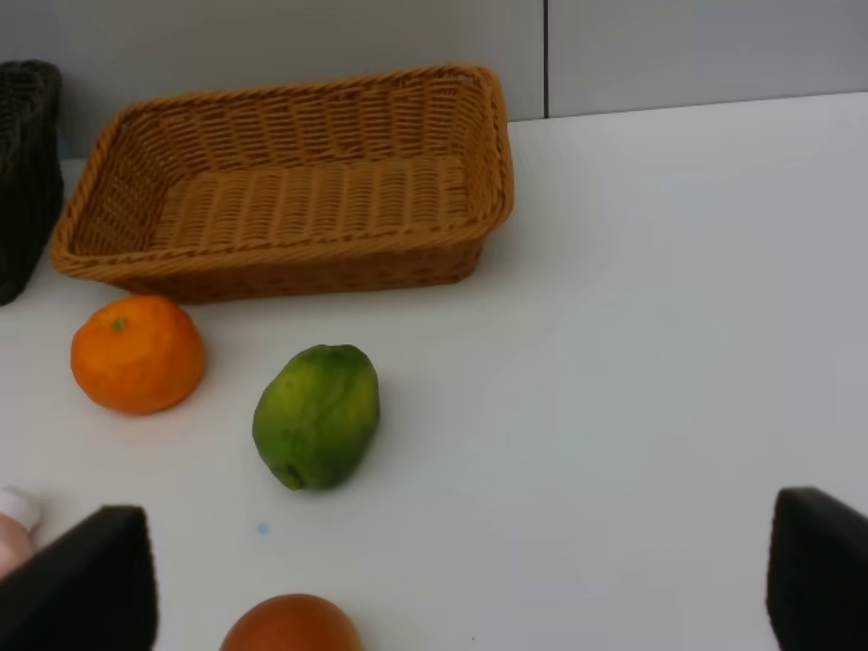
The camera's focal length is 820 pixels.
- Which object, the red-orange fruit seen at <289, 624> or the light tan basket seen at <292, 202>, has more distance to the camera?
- It's the light tan basket.
